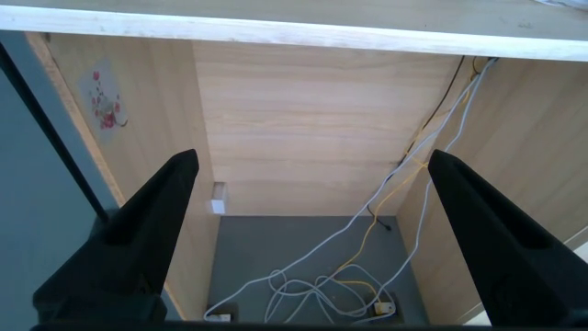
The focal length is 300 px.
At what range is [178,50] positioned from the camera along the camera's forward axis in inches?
24.62

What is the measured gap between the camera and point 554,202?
2.065ft

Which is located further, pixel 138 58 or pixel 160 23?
pixel 138 58

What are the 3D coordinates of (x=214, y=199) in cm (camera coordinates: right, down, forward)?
(-26.9, 8.6, 101.9)

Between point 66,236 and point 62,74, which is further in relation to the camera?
point 66,236

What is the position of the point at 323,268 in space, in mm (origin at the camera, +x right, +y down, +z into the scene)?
(99, 343, 1135)

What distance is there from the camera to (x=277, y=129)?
0.927 meters

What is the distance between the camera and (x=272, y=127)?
0.920m

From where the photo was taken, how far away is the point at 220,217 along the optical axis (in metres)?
1.218

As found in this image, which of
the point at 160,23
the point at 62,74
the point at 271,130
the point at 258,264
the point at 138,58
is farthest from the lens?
the point at 258,264

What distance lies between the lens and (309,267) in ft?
3.718

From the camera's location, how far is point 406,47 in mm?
248

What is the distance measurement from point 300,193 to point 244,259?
31.5 centimetres

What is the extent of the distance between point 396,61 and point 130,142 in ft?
2.188

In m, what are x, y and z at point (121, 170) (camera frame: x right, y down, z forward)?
(-0.218, -0.004, 0.385)

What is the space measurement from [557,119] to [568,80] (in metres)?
0.074

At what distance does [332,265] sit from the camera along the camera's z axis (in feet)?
3.748

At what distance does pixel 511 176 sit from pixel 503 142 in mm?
83

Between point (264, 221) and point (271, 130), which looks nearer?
point (271, 130)

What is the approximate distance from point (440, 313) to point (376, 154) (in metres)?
0.547

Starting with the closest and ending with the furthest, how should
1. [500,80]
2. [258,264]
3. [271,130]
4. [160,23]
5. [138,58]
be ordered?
[160,23] < [138,58] < [500,80] < [271,130] < [258,264]

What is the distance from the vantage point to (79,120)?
1.023 ft

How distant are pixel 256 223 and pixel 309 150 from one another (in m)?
0.401
